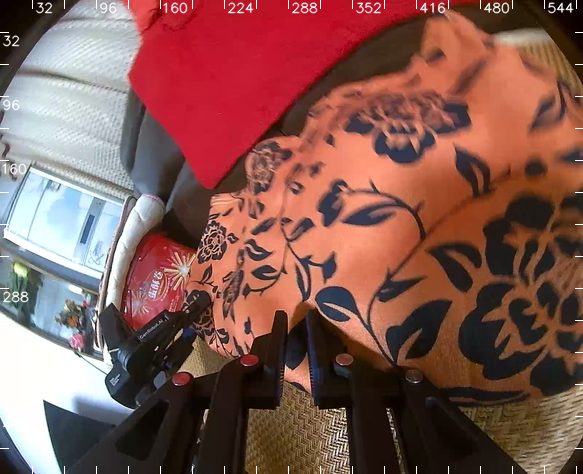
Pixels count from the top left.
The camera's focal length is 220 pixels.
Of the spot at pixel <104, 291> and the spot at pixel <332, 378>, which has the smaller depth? Weighing the spot at pixel <104, 291> against the spot at pixel <332, 378> for camera distance, the nearer is the spot at pixel <332, 378>.
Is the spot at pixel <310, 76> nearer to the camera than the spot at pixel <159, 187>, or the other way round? Of the spot at pixel <159, 187> and the spot at pixel <310, 76>, nearest the camera position is the spot at pixel <310, 76>.
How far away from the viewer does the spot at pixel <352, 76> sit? The distance between the lens and the spot at pixel <352, 76> is 0.209 metres.
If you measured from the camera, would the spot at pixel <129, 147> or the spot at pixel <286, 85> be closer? Between the spot at pixel <129, 147> and the spot at pixel <286, 85>, the one closer to the camera is the spot at pixel <286, 85>.
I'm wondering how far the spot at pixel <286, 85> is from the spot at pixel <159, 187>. Measured point to point, the spot at pixel <159, 187> and the spot at pixel <286, 85> are 0.595 metres apart.
